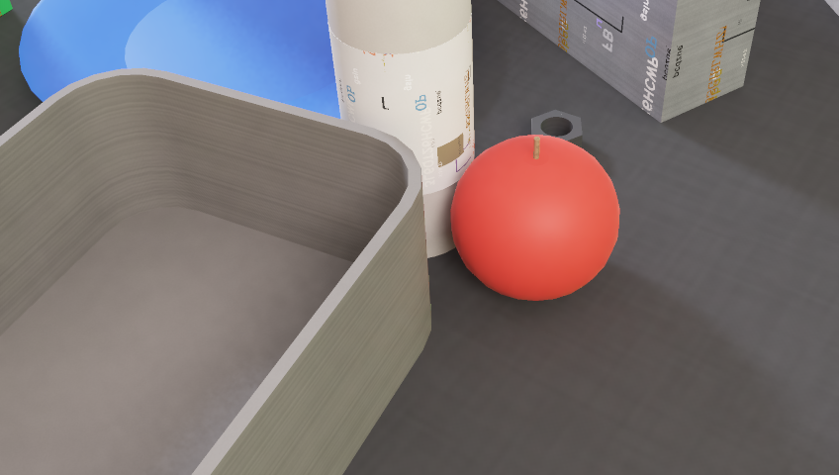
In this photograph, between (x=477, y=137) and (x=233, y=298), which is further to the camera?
(x=477, y=137)

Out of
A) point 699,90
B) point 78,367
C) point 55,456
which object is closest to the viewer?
point 55,456

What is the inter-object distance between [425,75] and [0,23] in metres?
0.38

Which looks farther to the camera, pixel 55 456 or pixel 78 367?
pixel 78 367

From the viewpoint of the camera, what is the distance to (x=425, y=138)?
430 mm

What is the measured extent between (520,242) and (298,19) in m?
0.29

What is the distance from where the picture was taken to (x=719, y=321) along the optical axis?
0.44 meters

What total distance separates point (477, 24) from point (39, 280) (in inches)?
12.07

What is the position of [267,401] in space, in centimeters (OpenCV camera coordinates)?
(-4.8, 5.2, 31.9)

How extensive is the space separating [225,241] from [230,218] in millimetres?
15

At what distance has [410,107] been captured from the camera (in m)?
0.42

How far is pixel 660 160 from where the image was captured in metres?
0.52

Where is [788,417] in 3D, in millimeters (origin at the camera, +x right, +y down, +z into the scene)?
(147, 72, 403)

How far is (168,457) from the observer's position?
40.1cm

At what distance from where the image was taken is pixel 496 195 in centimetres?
41.6

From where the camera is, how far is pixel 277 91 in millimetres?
579

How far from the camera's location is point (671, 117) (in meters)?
0.55

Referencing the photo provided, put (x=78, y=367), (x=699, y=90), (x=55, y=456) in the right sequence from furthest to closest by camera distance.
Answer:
1. (x=699, y=90)
2. (x=78, y=367)
3. (x=55, y=456)

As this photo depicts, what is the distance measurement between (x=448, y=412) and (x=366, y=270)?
0.09 meters

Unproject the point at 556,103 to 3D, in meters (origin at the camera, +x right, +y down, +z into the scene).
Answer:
(0.077, -0.075, 0.563)

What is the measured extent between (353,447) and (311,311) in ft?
0.26

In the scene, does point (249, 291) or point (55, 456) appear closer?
point (55, 456)

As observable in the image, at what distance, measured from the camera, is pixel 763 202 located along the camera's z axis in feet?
1.62
